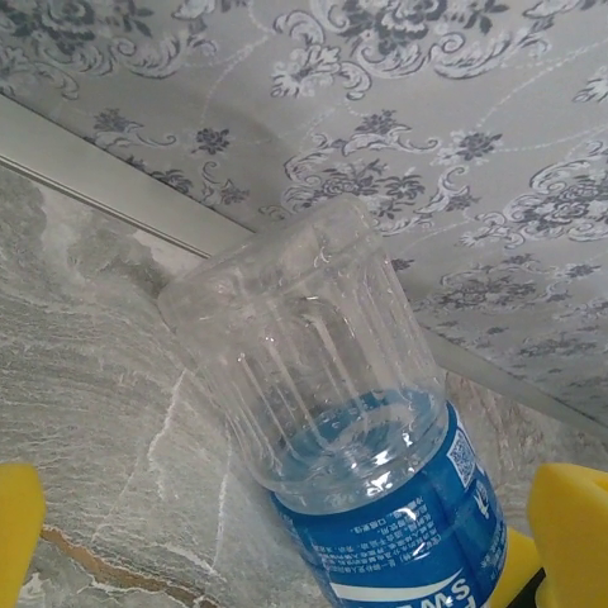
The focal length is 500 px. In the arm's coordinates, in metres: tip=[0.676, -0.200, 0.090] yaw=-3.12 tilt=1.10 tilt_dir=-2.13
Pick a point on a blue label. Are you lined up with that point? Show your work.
Blue label: at (421, 547)
Going straight down, the gripper lands at: (119, 497)
Offset right in the image ≈ 0.061 m
Offset up in the image ≈ -0.012 m
Image right, in the arm's axes = (cos(yaw), sin(yaw)) = (cos(-3.12), sin(-3.12)) = (-1.000, -0.022)
Image up, in the arm's axes = (-sin(yaw), cos(yaw)) = (0.022, -1.000)
Move = offset right · image right + offset up · image up = 0.061 · (-1.000, -0.022) + (-0.012) · (0.022, -1.000) = (-0.061, 0.011) m
Goal = tip + move = (0.676, -0.200) + (-0.061, 0.011) = (0.615, -0.189) m
Distance to move = √((-0.061)² + 0.011²) = 0.062 m
Lined up (within 0.02 m)? 0.062 ≥ 0.02, so no
